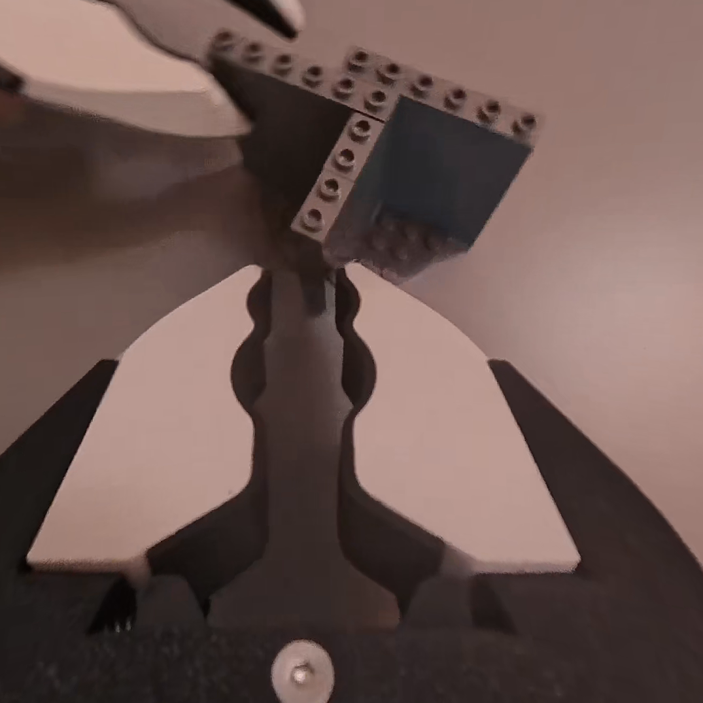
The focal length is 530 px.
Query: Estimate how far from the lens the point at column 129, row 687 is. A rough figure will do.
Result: About 0.05 meters from the camera.
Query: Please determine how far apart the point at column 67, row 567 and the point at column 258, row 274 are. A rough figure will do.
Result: Approximately 0.07 meters.
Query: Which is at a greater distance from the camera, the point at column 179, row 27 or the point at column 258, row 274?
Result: The point at column 179, row 27.
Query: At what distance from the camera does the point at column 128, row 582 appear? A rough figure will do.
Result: It's 0.06 meters away.
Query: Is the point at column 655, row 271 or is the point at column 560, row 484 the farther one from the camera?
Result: The point at column 655, row 271 is the farther one.
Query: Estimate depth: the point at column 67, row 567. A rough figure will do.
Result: Maybe 0.06 meters.
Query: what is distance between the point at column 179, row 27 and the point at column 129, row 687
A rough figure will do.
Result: Looks like 0.21 meters.
